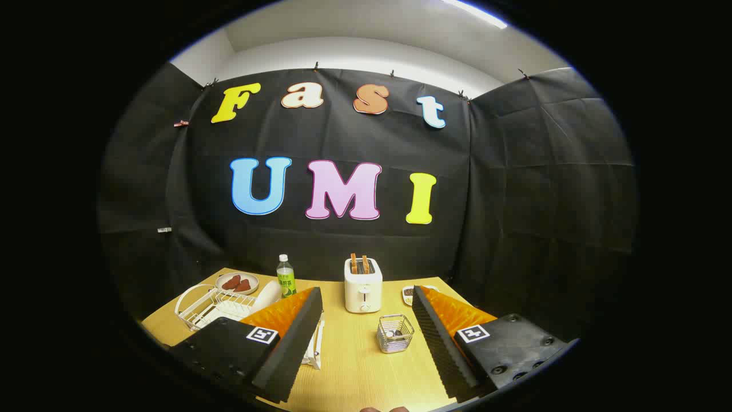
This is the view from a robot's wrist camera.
Give me the difference in range between the spot at pixel 351,171 and the white toaster at 363,284, the first being farther.
around 31.0 cm
Farther one, the spot at pixel 284,139 or the green bottle at 286,276?
the spot at pixel 284,139
How far apart, point to point, are the white toaster at 363,284 and the spot at pixel 458,99?
around 145.3 cm
